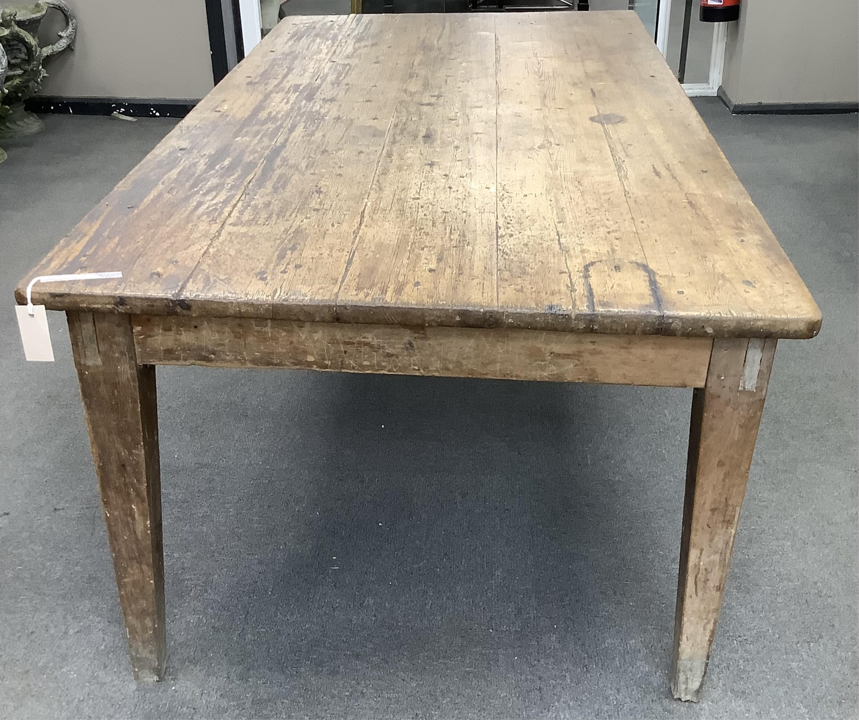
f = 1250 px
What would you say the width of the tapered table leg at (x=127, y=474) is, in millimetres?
To grasp the tapered table leg at (x=127, y=474), the gripper must open about 87 mm.
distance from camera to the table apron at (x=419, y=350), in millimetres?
The table apron at (x=419, y=350) lies at roughly 1671 mm from the camera.
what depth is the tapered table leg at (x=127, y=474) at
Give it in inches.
From the viewpoint of this photo, the tapered table leg at (x=127, y=474) is 71.3 in away.
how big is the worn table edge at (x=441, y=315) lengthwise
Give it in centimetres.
The estimated length of the worn table edge at (x=441, y=315) is 101.8 cm.
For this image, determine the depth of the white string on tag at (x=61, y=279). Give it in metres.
The camera is separated from the white string on tag at (x=61, y=279) by 1.665 m.
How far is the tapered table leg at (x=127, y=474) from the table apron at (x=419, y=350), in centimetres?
The distance of the tapered table leg at (x=127, y=474) from the table apron at (x=419, y=350) is about 48.0 cm.
